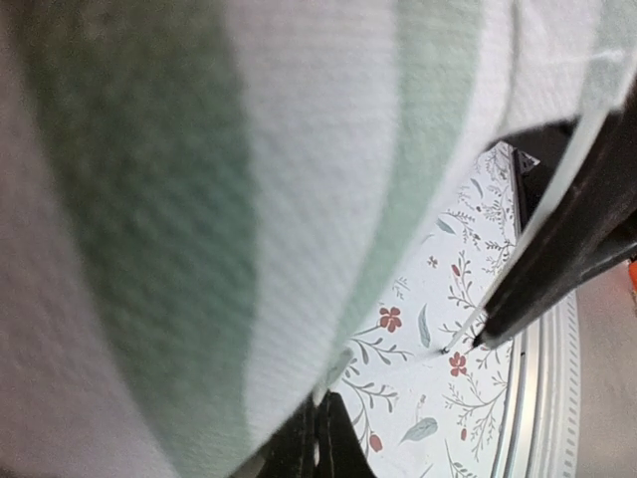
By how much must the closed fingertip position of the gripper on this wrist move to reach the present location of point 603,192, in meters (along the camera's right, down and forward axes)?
(0.052, -0.059, -0.048)

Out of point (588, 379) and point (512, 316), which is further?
point (588, 379)

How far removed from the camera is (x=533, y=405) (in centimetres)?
21.8

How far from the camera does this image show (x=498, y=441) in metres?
0.187

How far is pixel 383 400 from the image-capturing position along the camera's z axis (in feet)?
0.571

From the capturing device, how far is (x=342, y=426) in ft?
0.239

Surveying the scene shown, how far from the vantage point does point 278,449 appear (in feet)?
0.209

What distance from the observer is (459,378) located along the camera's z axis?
0.204 meters

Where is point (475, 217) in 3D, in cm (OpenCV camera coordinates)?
(15.9, -1.7, 31.4)

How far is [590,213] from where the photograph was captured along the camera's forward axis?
47 mm

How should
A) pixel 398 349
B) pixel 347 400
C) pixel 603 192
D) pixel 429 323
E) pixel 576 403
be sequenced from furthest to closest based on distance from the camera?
pixel 576 403 > pixel 429 323 > pixel 398 349 > pixel 347 400 > pixel 603 192

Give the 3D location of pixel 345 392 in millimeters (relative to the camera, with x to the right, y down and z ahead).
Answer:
(16, 85, 168)

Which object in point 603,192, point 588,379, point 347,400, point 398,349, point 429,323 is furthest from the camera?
point 588,379

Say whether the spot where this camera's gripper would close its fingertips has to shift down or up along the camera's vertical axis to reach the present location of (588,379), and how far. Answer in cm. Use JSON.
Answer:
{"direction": "down", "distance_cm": 10.9}

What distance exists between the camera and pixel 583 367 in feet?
0.899

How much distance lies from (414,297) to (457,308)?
4.2 cm

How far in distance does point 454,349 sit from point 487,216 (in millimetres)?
171

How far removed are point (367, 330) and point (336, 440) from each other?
0.432 feet

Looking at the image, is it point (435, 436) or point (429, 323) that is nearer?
point (435, 436)

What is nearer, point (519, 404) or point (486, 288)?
point (519, 404)

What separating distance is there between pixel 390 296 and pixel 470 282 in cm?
8.9

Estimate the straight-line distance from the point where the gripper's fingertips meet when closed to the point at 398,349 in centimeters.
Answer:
11.6

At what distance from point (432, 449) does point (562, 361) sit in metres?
0.201

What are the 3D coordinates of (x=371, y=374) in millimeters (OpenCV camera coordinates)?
(32, 80, 180)

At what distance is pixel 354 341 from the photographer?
0.618 ft

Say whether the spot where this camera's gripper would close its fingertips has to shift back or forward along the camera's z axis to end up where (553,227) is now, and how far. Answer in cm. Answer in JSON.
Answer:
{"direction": "back", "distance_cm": 4.3}

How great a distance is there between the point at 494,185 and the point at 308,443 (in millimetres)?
392
